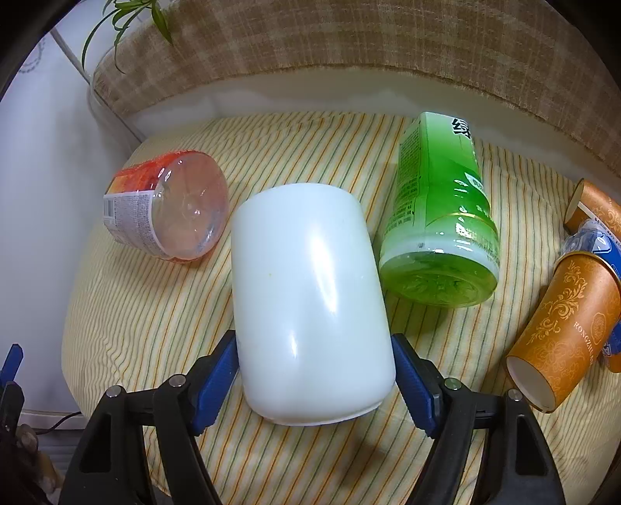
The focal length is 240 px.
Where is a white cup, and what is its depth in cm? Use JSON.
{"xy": [311, 303], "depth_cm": 8.4}
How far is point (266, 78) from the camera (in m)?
0.189
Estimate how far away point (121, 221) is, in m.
0.134
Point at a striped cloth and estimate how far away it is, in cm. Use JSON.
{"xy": [155, 319], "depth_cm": 17.4}
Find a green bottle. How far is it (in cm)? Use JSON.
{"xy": [439, 229], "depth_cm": 8.8}
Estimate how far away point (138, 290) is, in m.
0.189
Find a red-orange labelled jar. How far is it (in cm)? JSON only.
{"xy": [171, 210], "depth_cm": 13.3}
